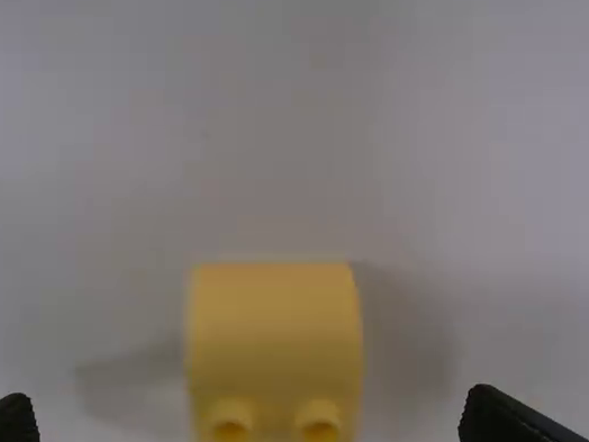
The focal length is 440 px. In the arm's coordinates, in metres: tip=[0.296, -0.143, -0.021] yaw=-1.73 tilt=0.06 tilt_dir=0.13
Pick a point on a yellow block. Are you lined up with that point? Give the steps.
Yellow block: pixel (273, 363)
Going straight down, the gripper lands at: (249, 414)
Offset right in the image ≈ 0.005 m
Offset up in the image ≈ 0.022 m
Image right, in the arm's axes = (cos(yaw), sin(yaw)) = (cos(-1.73), sin(-1.73)) = (-0.159, -0.987)
Image up, in the arm's axes = (-sin(yaw), cos(yaw)) = (0.987, -0.159)
Move = offset right * image right + offset up * image up = 0.005 * (-0.159, -0.987) + 0.022 * (0.987, -0.159) = (0.021, -0.008) m
Goal = tip + move = (0.296, -0.143) + (0.021, -0.008) = (0.317, -0.151) m
Length of the move = sqrt(0.021^2 + (-0.008)^2) = 0.022 m
Lined up (within 0.02 m)? 0.022 >= 0.02, so no
